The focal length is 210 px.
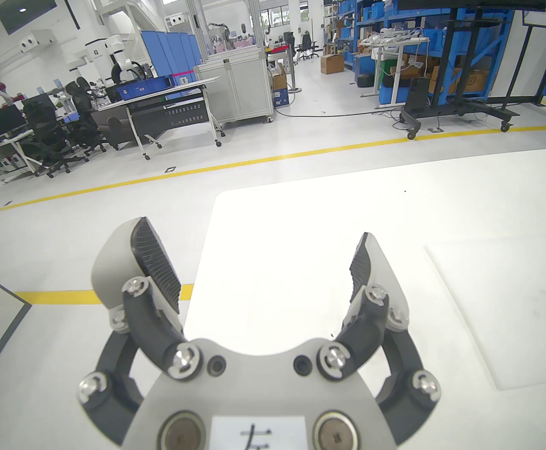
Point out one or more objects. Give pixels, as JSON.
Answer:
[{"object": "mat", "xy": [490, 307]}]

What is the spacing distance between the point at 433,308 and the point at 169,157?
3.083 m

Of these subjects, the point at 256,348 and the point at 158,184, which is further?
the point at 158,184

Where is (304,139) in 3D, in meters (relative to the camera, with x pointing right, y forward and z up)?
(0.472, 2.419, 1.028)

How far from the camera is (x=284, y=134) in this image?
8.622ft

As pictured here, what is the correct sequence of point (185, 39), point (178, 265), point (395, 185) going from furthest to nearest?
1. point (185, 39)
2. point (178, 265)
3. point (395, 185)

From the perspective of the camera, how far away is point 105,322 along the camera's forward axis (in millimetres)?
1112

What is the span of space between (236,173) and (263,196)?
1717mm

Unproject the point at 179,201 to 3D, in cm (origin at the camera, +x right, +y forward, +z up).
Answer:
(-81.0, 191.2, 22.5)

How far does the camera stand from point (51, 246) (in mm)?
1751

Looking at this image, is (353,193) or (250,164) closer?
(353,193)

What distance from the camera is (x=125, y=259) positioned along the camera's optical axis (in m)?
0.088

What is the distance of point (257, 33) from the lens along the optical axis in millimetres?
2441

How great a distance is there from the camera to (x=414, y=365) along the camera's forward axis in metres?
0.066

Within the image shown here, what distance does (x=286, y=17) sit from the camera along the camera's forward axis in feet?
17.397

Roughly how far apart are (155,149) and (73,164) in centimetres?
166.2

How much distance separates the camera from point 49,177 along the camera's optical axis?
3.136m

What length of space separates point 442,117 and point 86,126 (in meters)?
5.032
